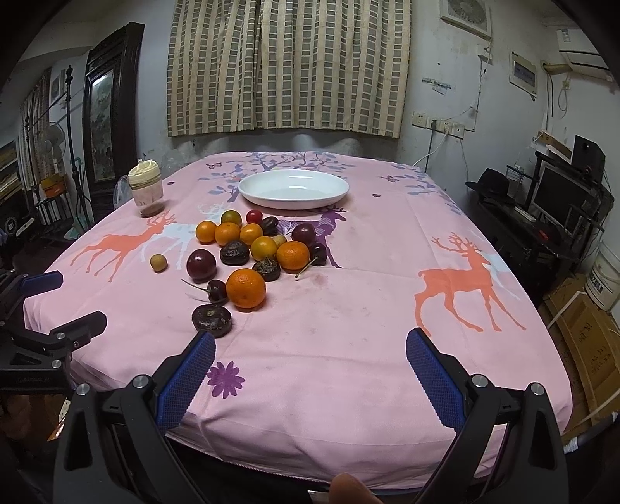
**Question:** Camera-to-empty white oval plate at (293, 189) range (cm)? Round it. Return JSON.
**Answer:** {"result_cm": 58}

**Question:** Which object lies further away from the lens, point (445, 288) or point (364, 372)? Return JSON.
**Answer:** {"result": "point (445, 288)"}

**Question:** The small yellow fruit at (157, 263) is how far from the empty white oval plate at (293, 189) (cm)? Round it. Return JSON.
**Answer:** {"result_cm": 38}

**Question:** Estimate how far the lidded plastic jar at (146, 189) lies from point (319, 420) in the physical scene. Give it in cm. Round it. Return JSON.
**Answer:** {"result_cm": 54}

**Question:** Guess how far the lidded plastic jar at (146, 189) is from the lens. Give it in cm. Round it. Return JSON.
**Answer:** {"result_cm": 42}

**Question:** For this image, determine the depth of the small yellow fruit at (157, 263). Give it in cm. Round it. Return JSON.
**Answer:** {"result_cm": 30}

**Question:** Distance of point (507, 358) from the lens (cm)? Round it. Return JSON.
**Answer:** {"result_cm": 19}

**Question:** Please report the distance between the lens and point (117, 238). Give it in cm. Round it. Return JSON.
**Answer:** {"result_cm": 38}

